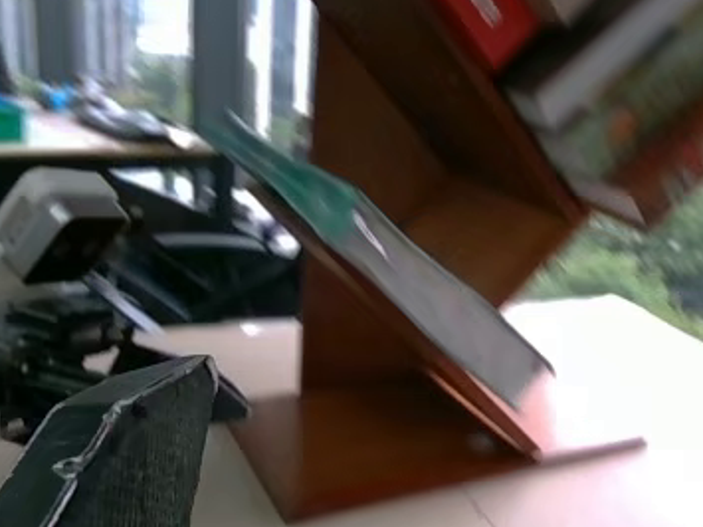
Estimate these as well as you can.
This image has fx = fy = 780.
### Need depth of the spot at (18, 387) from the camera. [inches]
14.6 inches

### Find the depth of the spot at (565, 216). [inches]
18.6 inches

### Check whether the distance from the camera to the spot at (401, 512) exceeds 11 inches.
Yes

### Guess how far the spot at (305, 466) is from the lens. [inches]
19.2 inches

### i need the depth for the spot at (593, 203)
[inches]
17.7 inches

### Say the depth of the spot at (648, 149). [inches]
16.2 inches

### The spot at (606, 486) — depth in inches?
18.6 inches

